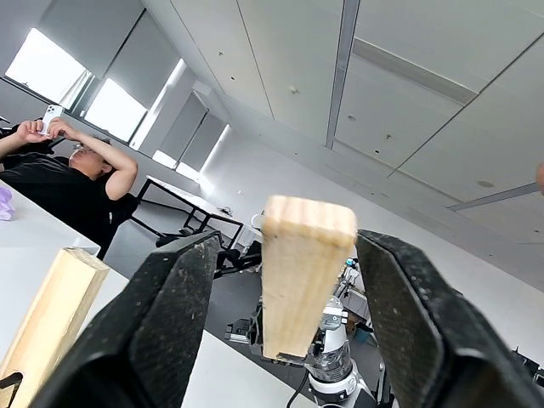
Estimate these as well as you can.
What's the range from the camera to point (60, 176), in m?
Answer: I'd estimate 1.202m.
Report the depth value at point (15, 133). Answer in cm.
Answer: Close to 112.2cm.
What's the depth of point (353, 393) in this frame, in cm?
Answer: It's 42.8cm away.
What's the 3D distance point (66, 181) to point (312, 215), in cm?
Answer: Estimated: 153.1cm.
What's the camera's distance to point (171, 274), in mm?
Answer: I'd say 62mm.
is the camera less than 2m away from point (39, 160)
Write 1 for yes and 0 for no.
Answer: 1
